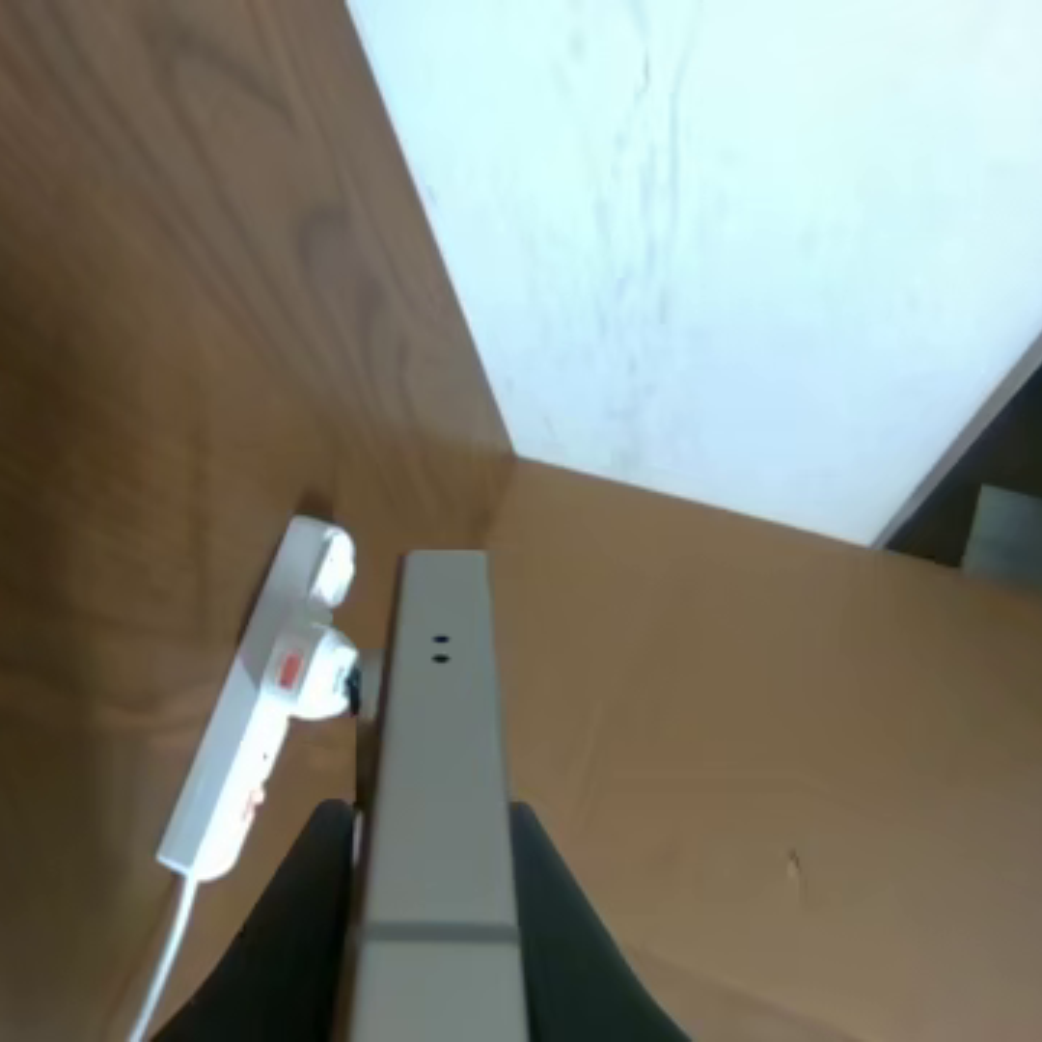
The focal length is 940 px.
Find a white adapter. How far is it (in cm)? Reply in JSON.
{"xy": [293, 664], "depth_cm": 50.6}
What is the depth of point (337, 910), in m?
0.072
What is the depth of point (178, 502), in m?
0.434
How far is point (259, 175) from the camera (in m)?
0.417
